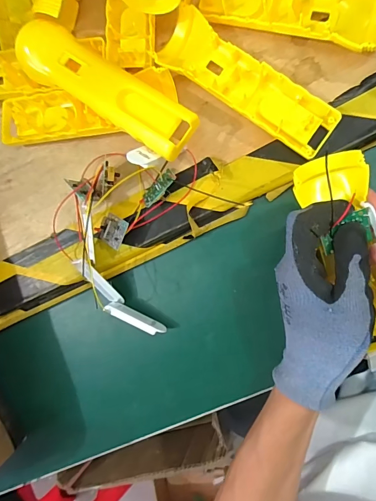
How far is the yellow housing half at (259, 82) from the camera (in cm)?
29.5
